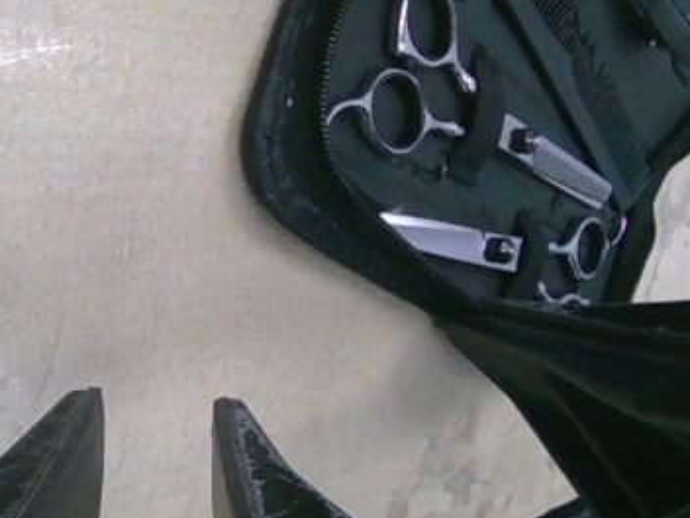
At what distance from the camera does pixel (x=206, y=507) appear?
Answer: 8.8 in
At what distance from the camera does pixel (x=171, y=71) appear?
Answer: 7.7 in
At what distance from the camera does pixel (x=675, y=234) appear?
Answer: 16.8 in
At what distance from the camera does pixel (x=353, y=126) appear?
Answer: 9.3 in
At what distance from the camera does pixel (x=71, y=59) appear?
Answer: 6.9 in
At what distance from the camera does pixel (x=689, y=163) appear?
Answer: 16.8 in
